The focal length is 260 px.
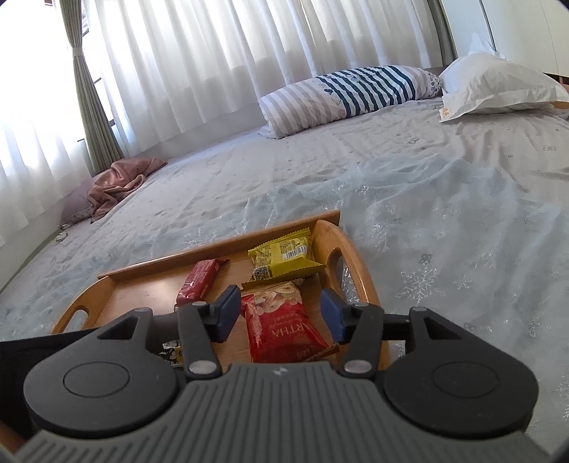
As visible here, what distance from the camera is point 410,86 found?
969mm

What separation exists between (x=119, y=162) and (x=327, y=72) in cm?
126.5

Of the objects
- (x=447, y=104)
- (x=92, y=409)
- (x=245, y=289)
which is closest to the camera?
(x=92, y=409)

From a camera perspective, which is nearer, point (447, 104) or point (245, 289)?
point (245, 289)

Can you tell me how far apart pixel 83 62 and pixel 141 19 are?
453 millimetres

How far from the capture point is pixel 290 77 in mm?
1318

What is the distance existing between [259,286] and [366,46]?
157.7 centimetres

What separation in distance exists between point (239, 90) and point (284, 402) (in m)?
1.573

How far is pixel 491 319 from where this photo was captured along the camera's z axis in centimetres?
13.5

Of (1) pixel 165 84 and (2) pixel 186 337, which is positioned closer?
(2) pixel 186 337

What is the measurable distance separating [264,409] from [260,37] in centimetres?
160.5

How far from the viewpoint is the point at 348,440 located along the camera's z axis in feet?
0.109

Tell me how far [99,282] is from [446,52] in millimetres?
1924

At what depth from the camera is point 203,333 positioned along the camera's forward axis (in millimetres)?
74

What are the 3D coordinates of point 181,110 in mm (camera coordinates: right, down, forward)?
(-601, -698, 1396)

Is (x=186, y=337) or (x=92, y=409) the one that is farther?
(x=186, y=337)

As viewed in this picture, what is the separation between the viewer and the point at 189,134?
1.479 m

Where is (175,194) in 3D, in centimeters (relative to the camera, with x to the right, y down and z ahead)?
(-30.6, -9.2, 71.2)

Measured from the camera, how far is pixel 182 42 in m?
1.193

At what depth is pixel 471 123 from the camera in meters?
0.540

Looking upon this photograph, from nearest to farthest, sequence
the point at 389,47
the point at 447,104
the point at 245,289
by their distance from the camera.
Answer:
1. the point at 245,289
2. the point at 447,104
3. the point at 389,47

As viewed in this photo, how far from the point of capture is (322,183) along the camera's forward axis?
0.402 meters

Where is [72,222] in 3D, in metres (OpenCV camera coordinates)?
(-1.027, -0.022, 1.001)
